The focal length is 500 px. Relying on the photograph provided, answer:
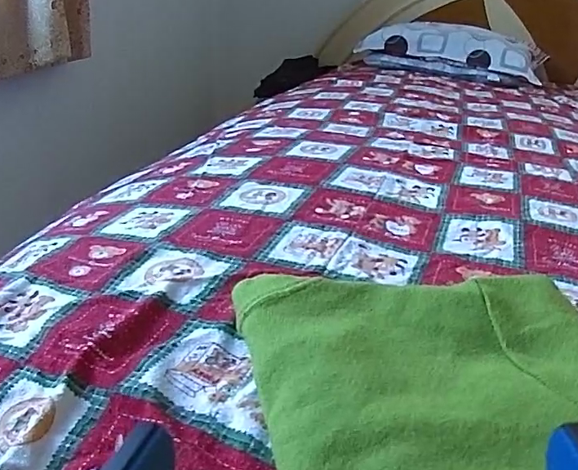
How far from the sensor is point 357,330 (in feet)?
0.962

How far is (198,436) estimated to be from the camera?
26.7 cm

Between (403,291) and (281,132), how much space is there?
21.91 inches

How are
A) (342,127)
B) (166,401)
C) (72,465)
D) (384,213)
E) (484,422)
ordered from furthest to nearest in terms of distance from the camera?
(342,127), (384,213), (166,401), (72,465), (484,422)

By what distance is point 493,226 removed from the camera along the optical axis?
0.509 metres

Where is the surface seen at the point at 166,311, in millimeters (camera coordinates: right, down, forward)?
(-95, 56, 372)

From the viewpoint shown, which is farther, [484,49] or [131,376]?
[484,49]

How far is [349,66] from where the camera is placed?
170.5 cm

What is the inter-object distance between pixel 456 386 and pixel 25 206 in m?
1.353

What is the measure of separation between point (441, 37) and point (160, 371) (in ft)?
4.825

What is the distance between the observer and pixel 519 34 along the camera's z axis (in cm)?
161.0

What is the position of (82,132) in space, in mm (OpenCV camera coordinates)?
(-647, -326, 1451)

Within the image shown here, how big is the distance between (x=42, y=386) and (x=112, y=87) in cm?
143.3

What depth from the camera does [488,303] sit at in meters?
0.301

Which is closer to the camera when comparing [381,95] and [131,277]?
[131,277]

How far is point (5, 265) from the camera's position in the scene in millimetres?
461

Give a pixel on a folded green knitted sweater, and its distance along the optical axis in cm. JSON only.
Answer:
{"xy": [444, 468], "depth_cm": 19.2}

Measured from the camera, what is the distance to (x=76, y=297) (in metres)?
0.386
